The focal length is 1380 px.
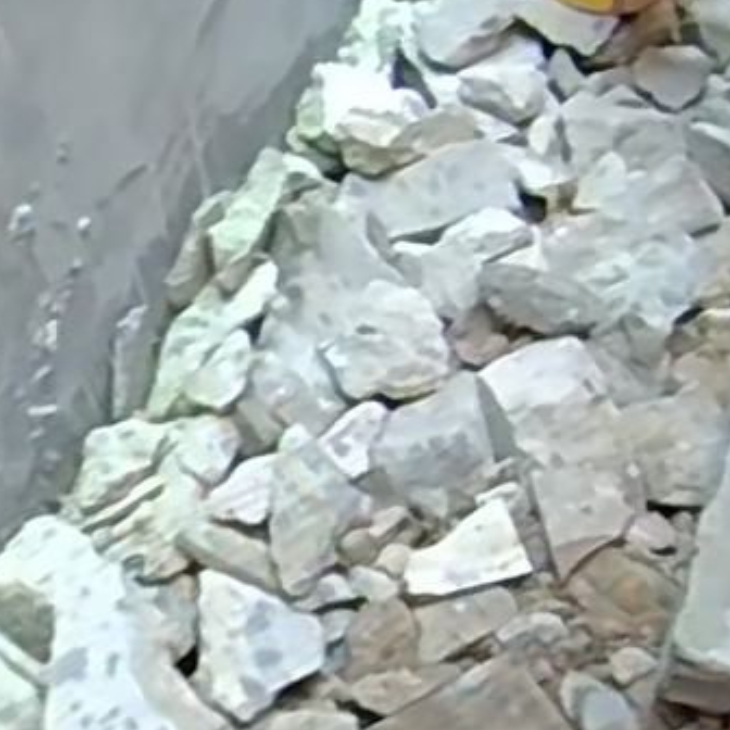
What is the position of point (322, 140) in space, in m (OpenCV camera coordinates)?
(-0.035, -0.190, 1.169)

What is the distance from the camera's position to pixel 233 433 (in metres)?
0.992

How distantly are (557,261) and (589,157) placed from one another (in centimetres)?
15.0

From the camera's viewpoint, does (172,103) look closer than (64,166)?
No

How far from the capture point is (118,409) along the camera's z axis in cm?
102.2

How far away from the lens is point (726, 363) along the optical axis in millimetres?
1018

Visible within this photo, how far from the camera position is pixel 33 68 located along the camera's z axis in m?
0.827

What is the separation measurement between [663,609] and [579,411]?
15.4 cm

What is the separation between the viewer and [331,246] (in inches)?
42.54

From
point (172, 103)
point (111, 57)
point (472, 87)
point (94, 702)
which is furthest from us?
point (472, 87)

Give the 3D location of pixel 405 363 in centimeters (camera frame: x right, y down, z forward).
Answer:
(3.0, -0.1, 102.4)

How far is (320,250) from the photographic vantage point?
3.519ft

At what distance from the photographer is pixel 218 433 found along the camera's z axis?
0.991 meters

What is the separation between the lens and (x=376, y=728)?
83.0cm

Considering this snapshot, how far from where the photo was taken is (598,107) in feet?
4.062

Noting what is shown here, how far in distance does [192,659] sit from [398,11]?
0.697 metres

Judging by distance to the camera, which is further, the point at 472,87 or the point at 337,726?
the point at 472,87

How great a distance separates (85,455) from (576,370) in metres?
0.352

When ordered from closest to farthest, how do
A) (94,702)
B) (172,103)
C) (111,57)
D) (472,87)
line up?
(94,702)
(111,57)
(172,103)
(472,87)

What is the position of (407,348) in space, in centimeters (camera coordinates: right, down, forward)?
(3.2, -1.2, 103.0)

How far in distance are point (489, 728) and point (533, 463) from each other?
0.200 meters

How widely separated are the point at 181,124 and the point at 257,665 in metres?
0.411

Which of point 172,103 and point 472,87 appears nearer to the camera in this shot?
point 172,103
